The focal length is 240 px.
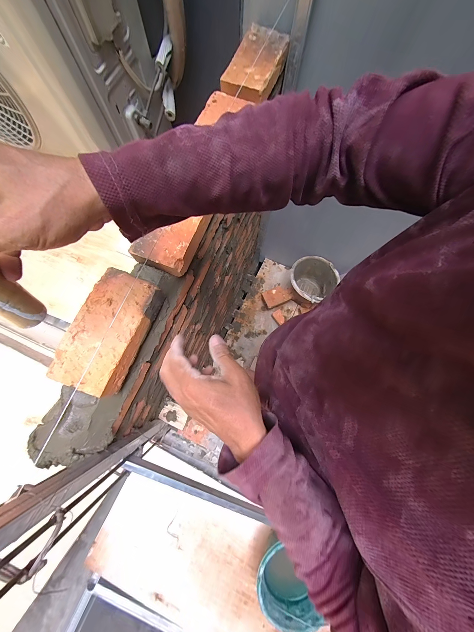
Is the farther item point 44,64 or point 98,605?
point 98,605

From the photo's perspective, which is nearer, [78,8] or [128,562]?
[78,8]

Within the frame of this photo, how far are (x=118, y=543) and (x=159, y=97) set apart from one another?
1.589 metres

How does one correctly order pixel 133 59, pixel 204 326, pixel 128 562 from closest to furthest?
pixel 133 59, pixel 204 326, pixel 128 562

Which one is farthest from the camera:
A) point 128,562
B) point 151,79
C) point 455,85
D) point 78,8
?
point 128,562

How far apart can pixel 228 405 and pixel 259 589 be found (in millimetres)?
1041

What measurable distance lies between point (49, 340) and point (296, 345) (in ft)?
3.184

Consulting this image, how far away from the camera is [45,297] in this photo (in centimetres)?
77.0

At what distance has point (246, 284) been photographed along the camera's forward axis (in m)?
1.431

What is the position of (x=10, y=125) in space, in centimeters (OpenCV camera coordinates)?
(-58.5, -49.1, 60.7)

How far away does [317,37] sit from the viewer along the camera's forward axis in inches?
19.71

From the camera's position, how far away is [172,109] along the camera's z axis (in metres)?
0.634

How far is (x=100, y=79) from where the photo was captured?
1.577 feet

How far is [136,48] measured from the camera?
51.8cm

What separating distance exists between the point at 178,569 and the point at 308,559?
43.55 inches

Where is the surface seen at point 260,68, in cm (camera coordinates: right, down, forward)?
(5.1, -53.4, 50.9)

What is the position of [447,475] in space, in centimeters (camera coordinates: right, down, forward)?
(11.3, 8.6, 12.7)

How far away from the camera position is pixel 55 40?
0.387 metres

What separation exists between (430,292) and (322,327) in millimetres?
133

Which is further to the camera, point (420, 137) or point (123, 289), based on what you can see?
point (123, 289)

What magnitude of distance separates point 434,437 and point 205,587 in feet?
4.271

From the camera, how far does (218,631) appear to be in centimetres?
88.9

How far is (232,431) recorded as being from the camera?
0.244 meters
